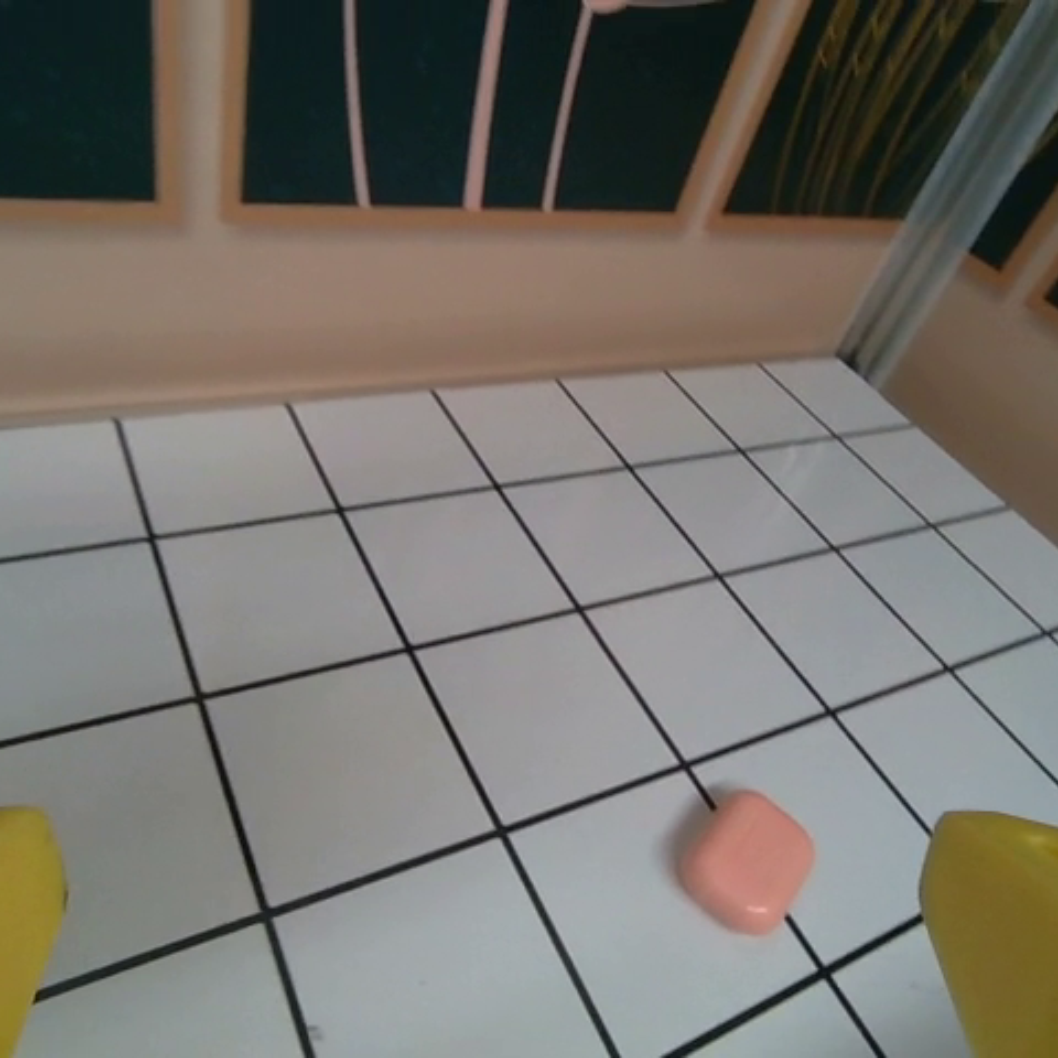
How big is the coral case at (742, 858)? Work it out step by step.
True size: about 4.3 cm
Opposite edges: (705, 833), (797, 895)
Size in pixels = sqrt((797 - 705)^2 + (895 - 833)^2) = 111 px
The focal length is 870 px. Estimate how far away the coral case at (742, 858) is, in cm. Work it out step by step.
Distance from the camera = focal length * true size / size in pixels = 870 * 4.3 / 111 = 33.7 cm
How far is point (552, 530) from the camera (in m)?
0.510
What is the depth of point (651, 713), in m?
0.428
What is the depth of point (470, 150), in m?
0.513
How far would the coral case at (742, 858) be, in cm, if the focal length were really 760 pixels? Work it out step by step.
Distance from the camera = focal length * true size / size in pixels = 760 * 4.3 / 111 = 29.4 cm
